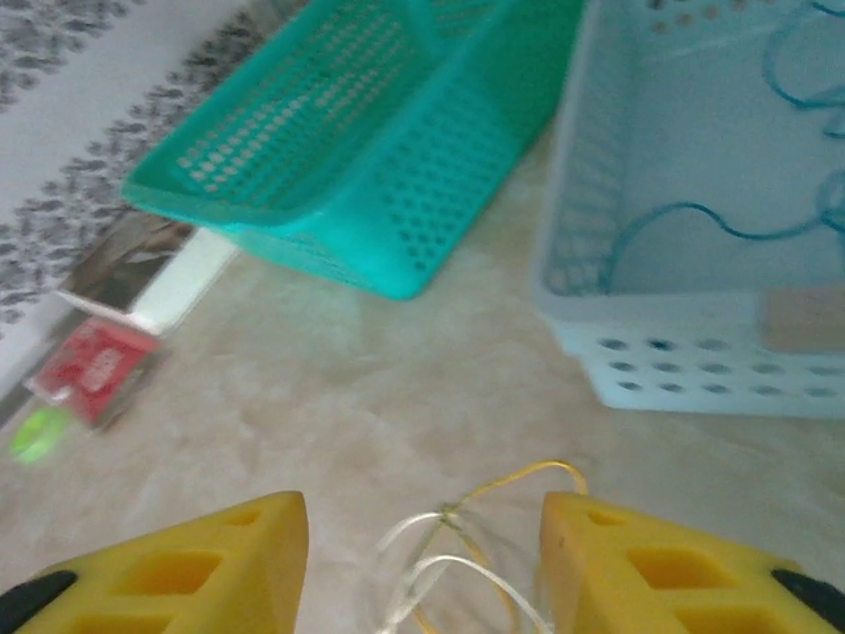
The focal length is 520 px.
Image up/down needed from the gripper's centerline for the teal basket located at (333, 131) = up
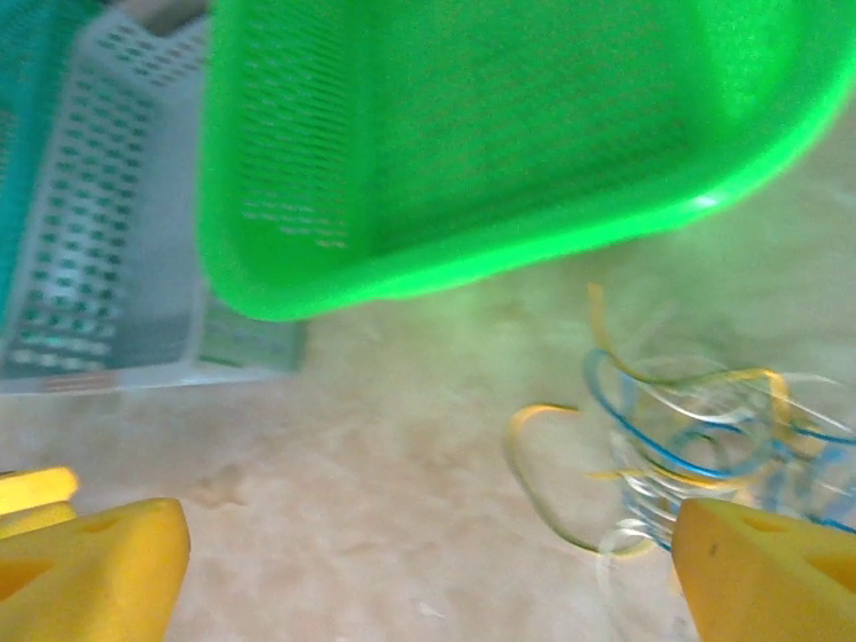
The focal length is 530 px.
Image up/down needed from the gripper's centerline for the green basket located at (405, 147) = up
